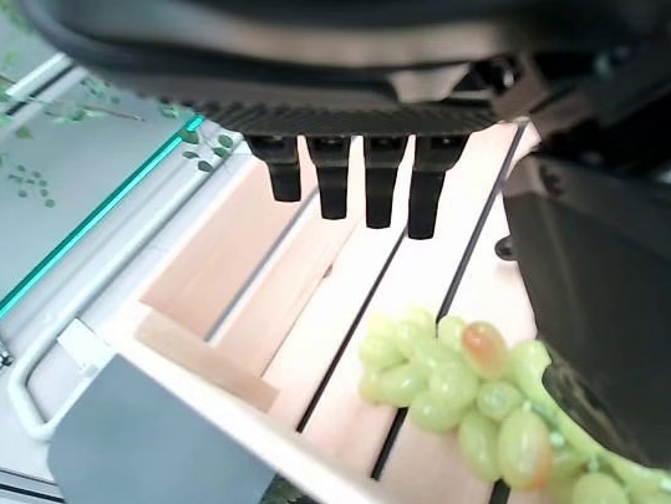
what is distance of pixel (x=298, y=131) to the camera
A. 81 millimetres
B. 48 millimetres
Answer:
A.
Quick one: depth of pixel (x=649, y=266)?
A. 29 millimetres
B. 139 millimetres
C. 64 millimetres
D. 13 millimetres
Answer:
C.
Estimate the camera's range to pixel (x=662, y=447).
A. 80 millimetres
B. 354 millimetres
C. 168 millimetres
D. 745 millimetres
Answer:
A.
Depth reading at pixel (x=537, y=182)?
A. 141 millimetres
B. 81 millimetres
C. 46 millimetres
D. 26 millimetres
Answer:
B.
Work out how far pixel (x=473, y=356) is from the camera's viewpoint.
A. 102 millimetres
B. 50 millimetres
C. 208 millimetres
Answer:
C.
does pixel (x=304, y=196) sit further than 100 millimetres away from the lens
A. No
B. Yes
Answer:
B.
